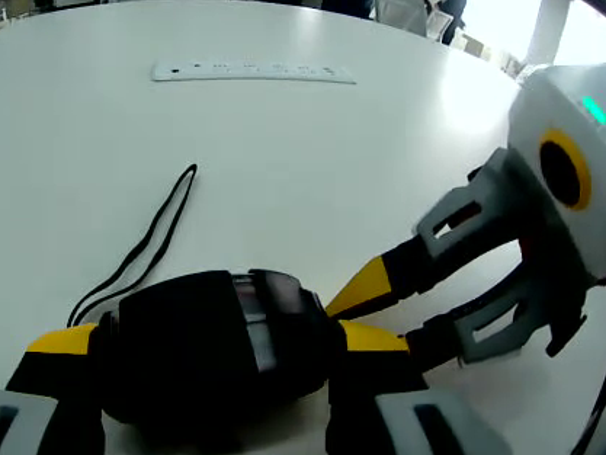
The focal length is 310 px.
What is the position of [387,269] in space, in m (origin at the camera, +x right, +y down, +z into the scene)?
(0.043, 0.022, 0.150)

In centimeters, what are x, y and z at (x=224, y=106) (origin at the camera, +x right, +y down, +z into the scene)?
(-7.8, -12.5, 29.1)

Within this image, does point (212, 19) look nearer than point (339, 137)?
No

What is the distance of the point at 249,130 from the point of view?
275 mm

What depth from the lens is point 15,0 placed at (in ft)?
7.03

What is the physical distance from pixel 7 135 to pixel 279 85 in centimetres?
32.4

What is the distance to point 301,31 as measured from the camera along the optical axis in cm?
57.2

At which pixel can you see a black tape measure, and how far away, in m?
[215, 345], 0.073 m

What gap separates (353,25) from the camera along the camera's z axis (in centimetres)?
78.4

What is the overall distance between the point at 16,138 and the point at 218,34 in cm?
39.9

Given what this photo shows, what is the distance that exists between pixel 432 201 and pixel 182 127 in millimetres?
248

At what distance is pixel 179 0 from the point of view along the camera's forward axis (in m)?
0.63

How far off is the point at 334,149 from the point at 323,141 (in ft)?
0.05

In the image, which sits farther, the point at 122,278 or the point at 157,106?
the point at 157,106

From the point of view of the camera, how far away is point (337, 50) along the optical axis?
531 millimetres

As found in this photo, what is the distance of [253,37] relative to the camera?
0.48m

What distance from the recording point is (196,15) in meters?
0.53

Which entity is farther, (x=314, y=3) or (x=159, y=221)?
(x=314, y=3)
